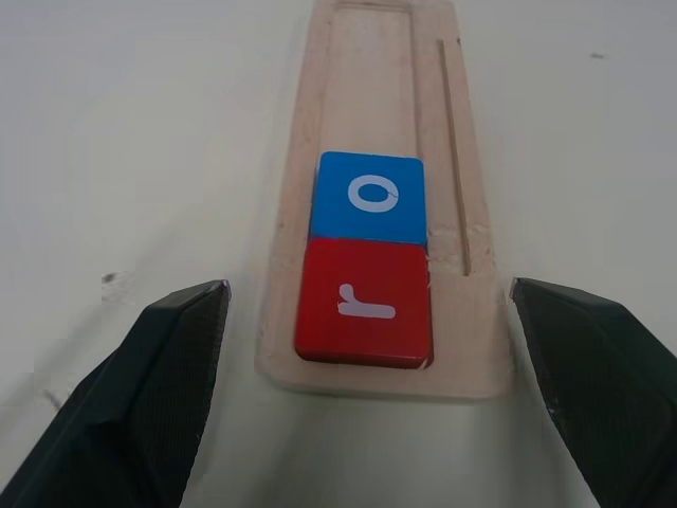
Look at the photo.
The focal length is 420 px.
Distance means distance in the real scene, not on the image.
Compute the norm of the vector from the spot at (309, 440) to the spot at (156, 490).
1.4 inches
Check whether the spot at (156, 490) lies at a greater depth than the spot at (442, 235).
no
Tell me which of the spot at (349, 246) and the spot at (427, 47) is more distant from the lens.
the spot at (427, 47)
